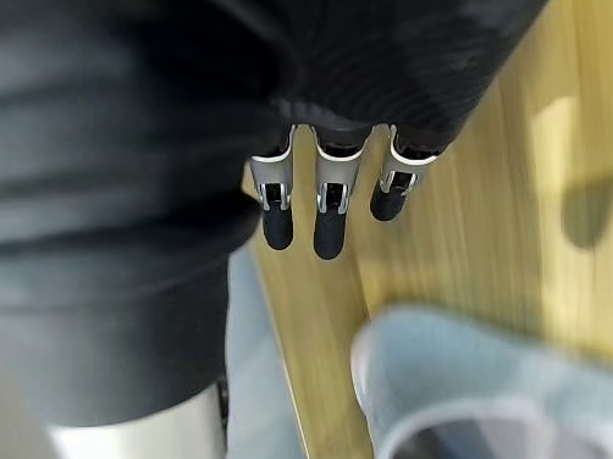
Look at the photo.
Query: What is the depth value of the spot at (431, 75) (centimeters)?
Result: 6.4 cm
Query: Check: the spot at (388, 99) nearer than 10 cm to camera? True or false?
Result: true
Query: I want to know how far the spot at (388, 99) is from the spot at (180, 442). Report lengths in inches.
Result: 2.8 in
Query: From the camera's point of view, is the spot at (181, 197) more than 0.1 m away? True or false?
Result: false
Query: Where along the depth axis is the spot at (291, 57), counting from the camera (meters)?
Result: 0.055 m
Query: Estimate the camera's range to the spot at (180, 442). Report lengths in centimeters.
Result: 6.0 cm
